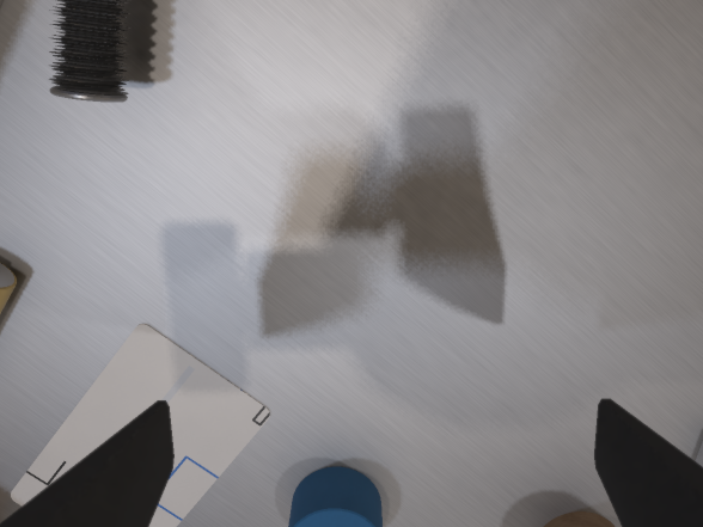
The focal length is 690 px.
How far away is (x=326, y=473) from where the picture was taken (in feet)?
0.78

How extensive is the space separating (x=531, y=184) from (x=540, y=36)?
1.71 inches

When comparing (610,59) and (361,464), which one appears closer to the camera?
(610,59)

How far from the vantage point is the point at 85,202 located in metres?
0.22

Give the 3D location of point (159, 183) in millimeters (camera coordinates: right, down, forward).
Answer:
(-59, -25, 214)

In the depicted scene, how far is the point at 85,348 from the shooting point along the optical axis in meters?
0.23

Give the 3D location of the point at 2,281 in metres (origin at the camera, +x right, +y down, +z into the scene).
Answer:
(-0.107, 0.006, 0.213)

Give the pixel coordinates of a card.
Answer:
(197, 423)

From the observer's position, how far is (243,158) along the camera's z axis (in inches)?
8.32

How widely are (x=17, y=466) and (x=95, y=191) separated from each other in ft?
0.34

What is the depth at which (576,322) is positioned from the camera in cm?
22.6

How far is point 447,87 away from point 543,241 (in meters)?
0.06

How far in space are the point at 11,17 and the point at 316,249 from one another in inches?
4.38

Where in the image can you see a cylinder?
(335, 513)

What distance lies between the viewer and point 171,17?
20.0 centimetres

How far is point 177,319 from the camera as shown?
0.23 metres

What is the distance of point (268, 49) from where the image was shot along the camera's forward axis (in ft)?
0.66

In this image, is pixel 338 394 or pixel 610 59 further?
pixel 338 394
